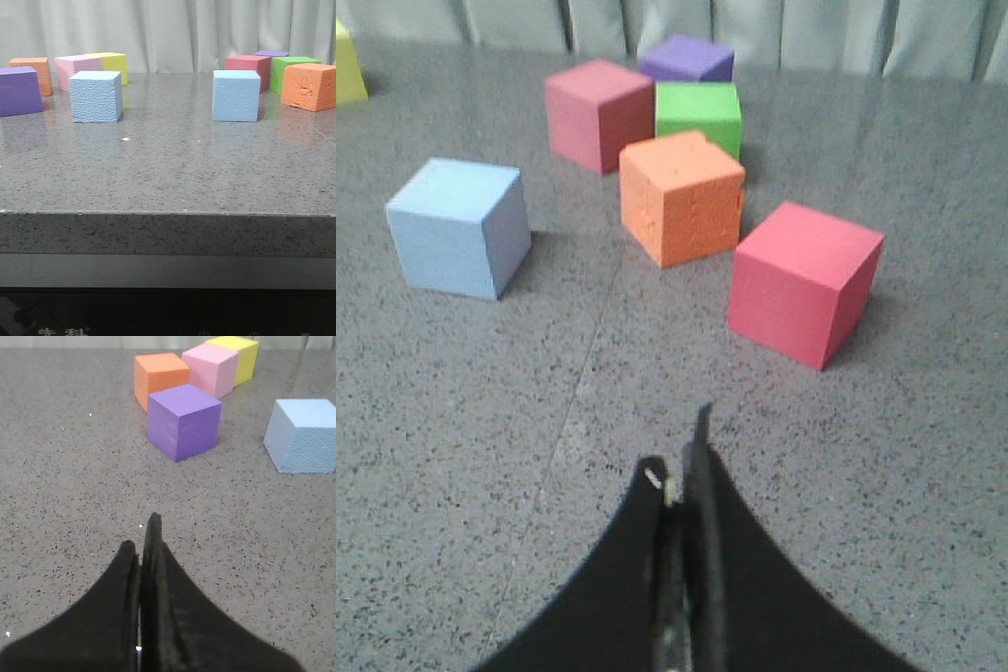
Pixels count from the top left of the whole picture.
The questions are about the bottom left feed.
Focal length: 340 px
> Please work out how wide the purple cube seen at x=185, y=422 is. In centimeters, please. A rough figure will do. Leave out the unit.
8
